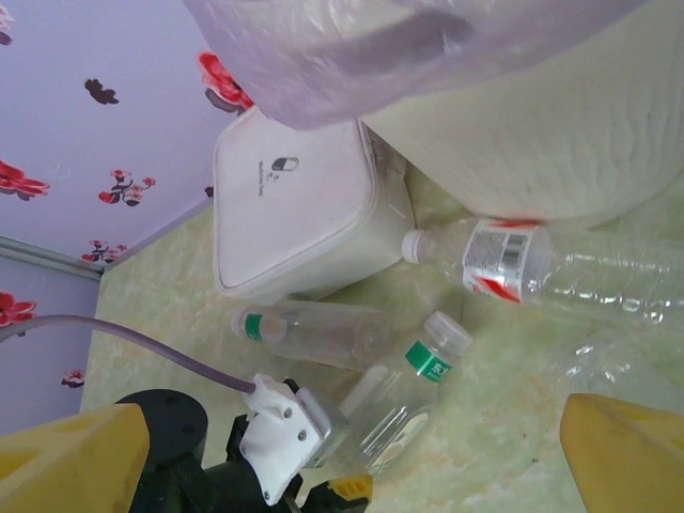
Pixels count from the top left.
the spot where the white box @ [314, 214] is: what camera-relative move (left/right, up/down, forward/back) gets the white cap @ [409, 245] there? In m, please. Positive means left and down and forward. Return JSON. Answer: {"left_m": 0.090, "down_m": -0.031, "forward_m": 0.020}
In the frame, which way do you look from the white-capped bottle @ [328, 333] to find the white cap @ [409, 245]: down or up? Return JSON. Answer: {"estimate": "up"}
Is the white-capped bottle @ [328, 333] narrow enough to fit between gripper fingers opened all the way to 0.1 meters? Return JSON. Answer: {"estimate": true}
